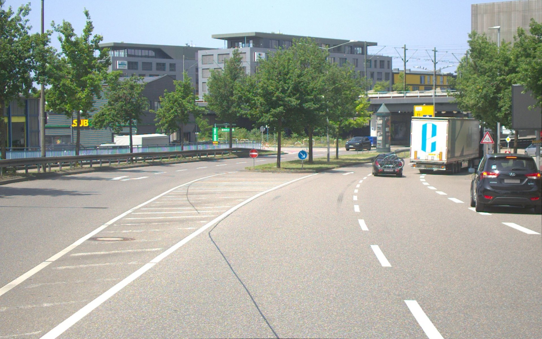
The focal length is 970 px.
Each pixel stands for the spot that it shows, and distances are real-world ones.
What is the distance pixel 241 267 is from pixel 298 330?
460cm

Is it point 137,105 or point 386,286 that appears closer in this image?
point 386,286

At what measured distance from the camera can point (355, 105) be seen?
74.8 meters

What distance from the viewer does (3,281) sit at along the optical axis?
36.7 feet

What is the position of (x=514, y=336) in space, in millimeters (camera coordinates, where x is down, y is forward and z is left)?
(1438, 8212, -2084)

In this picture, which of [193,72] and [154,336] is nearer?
[154,336]

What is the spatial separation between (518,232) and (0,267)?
10.7m

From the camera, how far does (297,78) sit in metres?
62.3

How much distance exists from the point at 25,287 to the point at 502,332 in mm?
5273

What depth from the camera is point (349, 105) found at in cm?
7481

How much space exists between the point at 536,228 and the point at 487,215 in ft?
13.0

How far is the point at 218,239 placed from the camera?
16.8 m

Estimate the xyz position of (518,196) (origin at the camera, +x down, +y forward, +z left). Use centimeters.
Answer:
(77, 2463, -634)

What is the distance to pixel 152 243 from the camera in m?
15.8

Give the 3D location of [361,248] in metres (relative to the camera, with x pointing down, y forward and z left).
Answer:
(1.31, 15.41, -1.47)

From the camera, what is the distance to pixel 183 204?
26165mm

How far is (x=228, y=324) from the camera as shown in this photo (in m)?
8.75

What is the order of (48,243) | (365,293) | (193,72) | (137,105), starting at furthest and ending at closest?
(193,72) → (137,105) → (48,243) → (365,293)

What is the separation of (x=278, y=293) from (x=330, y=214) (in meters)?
13.1

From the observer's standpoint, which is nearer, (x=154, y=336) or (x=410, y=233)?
(x=154, y=336)

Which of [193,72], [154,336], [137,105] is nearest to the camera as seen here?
[154,336]

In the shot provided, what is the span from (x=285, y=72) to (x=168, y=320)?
54.5 metres

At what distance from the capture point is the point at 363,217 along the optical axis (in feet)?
74.6
